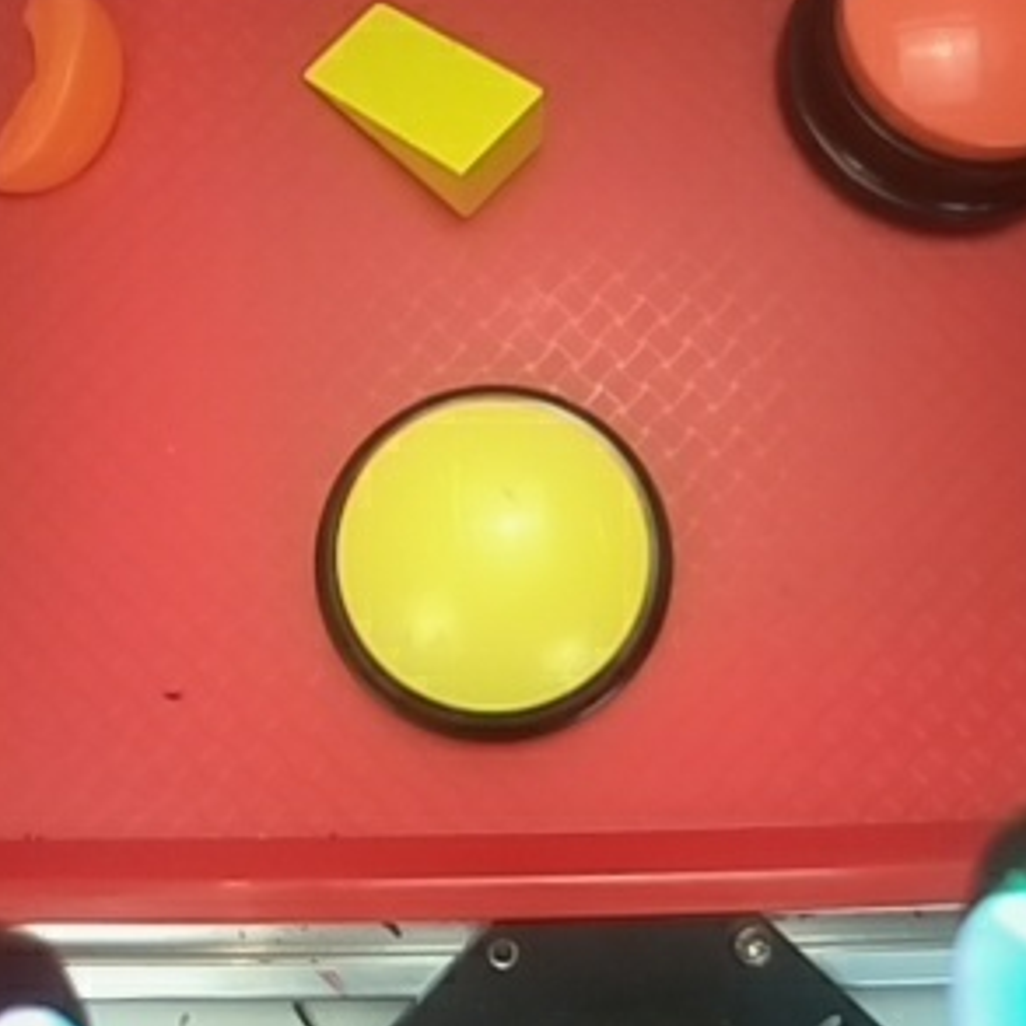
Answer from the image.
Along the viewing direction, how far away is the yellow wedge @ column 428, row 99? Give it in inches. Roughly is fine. It's roughly 11 in from the lens.
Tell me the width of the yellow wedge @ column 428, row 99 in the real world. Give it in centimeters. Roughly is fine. Somewhere near 3 cm.
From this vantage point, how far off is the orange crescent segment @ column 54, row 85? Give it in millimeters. I'd say 284 mm.
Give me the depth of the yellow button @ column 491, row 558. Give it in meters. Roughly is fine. Approximately 0.26 m.
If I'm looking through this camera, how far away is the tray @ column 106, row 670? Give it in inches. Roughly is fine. About 11 in from the camera.
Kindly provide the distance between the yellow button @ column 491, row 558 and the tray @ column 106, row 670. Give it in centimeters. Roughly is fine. About 11 cm apart.
